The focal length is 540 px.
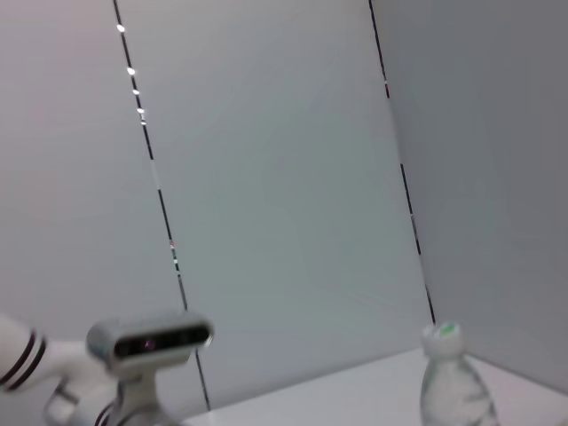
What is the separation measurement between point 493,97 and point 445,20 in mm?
135

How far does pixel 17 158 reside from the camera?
2.576 feet

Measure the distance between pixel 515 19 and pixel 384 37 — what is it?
30.8 cm

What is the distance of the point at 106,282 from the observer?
0.82 metres

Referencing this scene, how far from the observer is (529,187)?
636 millimetres

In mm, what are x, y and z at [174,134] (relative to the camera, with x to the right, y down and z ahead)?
(-180, -124, 836)

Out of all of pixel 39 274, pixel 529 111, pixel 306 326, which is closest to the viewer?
pixel 529 111

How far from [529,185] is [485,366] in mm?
298

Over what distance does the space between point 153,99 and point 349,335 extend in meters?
0.49

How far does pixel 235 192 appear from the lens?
2.808 feet

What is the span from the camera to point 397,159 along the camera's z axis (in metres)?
0.92

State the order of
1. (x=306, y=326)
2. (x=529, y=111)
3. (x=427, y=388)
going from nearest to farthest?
(x=427, y=388) < (x=529, y=111) < (x=306, y=326)

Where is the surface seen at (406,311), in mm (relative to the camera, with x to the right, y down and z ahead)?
(198, 167, 921)

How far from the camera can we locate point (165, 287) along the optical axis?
0.84m

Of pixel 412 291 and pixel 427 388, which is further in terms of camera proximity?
pixel 412 291

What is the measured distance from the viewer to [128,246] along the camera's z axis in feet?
2.70

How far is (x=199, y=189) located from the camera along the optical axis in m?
0.84

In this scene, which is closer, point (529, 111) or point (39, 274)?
point (529, 111)

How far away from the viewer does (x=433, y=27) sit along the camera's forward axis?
74.8 centimetres

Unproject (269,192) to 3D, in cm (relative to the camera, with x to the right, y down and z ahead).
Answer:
(-3.4, -3.6, 86.7)

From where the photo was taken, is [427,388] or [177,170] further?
[177,170]

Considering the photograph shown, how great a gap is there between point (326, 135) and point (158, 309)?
0.39 metres

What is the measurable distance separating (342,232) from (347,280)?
3.24 inches
